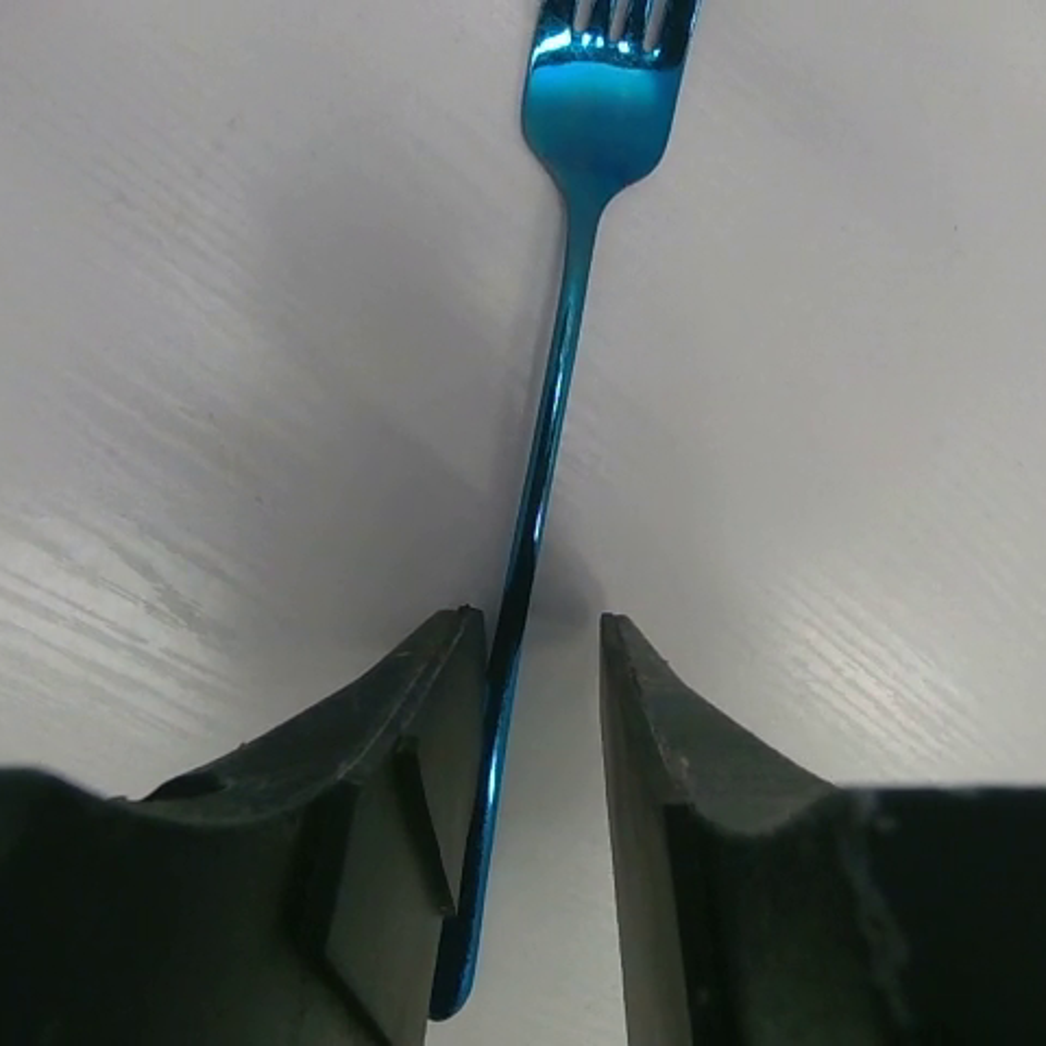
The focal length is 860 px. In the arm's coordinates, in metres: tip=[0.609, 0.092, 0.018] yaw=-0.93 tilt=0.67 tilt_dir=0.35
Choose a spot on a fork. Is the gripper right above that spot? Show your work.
Fork: pixel (604, 77)
Spot straight below the gripper: (533, 617)
Offset right in the picture ≈ 0.009 m
Offset up in the picture ≈ 0.088 m
Picture right, in the arm's axes = (cos(yaw), sin(yaw)) = (cos(-0.93), sin(-0.93)) = (0.598, -0.802)
Picture up, in the arm's axes = (-sin(yaw), cos(yaw)) = (0.802, 0.598)
Move = offset right × picture right + offset up × picture up = 0.009 × (0.598, -0.802) + 0.088 × (0.802, 0.598) = (0.076, 0.045) m
New position = tip + move = (0.609, 0.092) + (0.076, 0.045) = (0.685, 0.137) m
Length of the move = √(0.076² + 0.045²) = 0.088 m
Lined up (within 0.02 m)? 0.088 ≥ 0.02, so no
